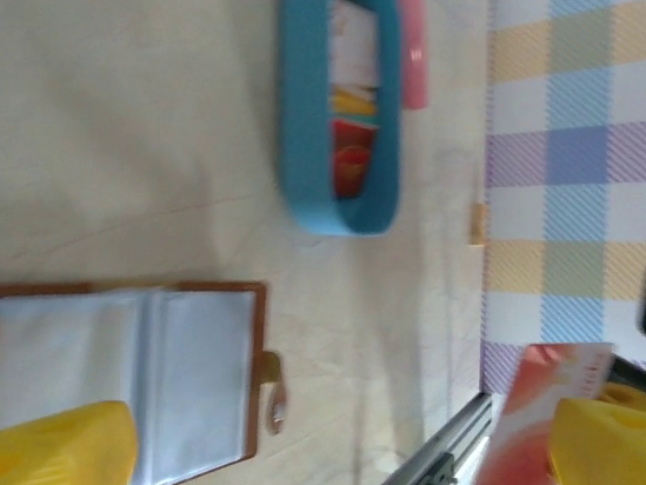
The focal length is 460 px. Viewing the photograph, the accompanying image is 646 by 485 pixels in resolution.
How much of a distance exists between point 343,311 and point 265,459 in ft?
0.419

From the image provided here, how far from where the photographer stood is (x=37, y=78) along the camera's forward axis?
18.7 cm

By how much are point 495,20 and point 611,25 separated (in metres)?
0.176

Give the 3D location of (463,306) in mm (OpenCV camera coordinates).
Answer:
(196, 89, 637)

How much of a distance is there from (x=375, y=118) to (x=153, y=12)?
0.605 ft

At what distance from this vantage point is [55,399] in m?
0.183

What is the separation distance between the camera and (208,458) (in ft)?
0.814

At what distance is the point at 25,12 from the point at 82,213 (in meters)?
0.080

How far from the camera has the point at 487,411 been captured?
0.757 meters

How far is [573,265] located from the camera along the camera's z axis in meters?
0.711

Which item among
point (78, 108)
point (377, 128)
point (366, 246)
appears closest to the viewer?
point (78, 108)

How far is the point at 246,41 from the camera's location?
0.282 metres

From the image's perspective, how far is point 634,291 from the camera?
26.17 inches

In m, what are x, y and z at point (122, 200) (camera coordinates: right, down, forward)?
(-0.093, -0.019, 0.218)

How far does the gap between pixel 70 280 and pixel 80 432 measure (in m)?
0.141

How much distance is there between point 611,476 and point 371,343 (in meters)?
0.351

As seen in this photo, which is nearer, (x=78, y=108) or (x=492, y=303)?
(x=78, y=108)

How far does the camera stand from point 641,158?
2.165 ft

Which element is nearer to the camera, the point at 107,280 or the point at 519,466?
the point at 519,466

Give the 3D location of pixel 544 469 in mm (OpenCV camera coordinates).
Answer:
(88, 90, 177)

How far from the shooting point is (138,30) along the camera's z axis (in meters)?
0.222

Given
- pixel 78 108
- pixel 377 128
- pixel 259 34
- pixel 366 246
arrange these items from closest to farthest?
pixel 78 108 → pixel 259 34 → pixel 377 128 → pixel 366 246
